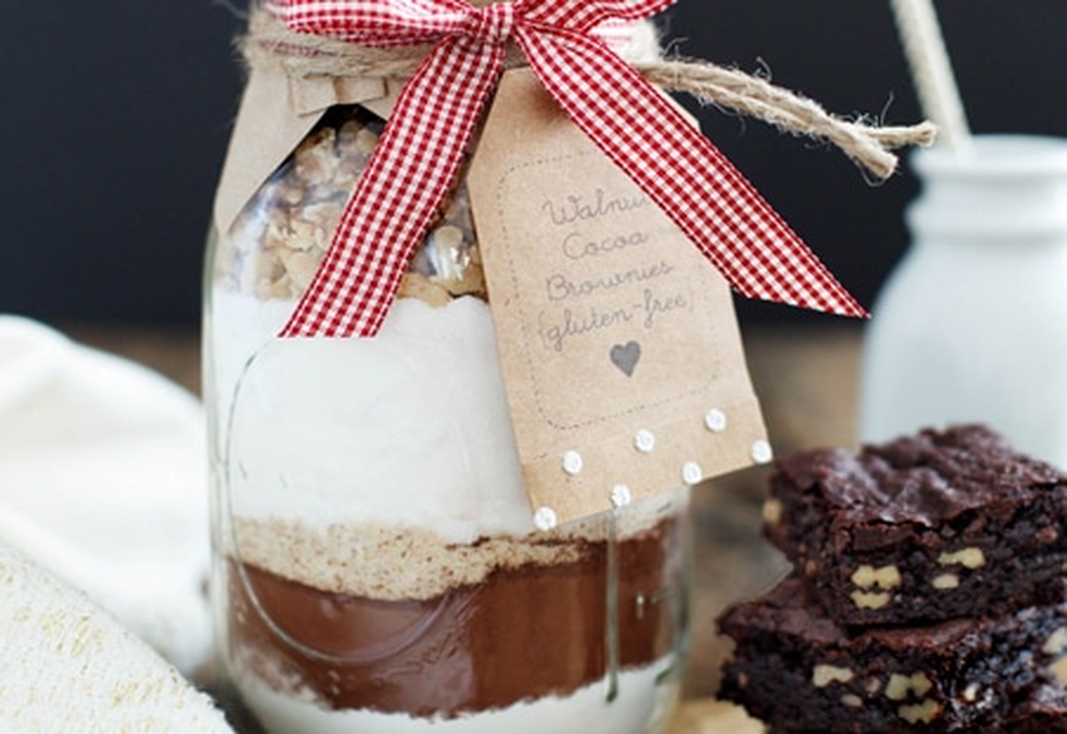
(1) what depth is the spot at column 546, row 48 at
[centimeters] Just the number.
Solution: 39.5
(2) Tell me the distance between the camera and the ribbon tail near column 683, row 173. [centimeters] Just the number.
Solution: 40.5
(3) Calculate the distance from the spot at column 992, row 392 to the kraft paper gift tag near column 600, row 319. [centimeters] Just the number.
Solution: 16.5
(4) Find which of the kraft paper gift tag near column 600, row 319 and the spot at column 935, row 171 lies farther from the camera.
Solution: spot at column 935, row 171
